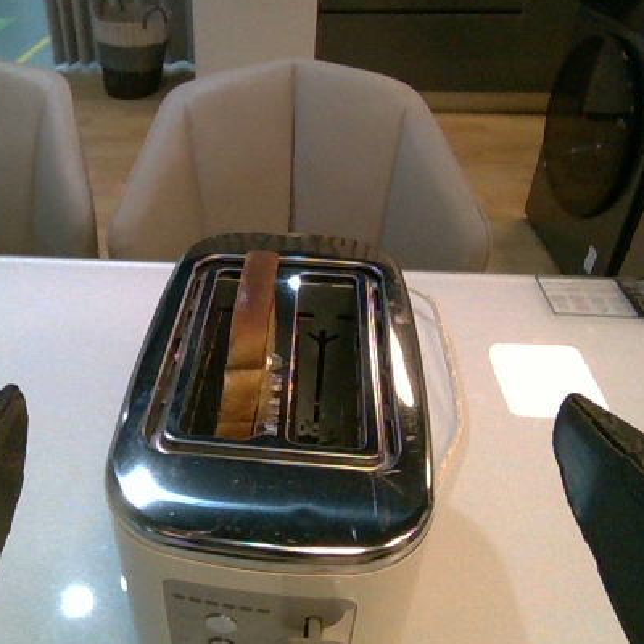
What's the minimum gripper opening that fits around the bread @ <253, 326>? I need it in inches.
1 inch
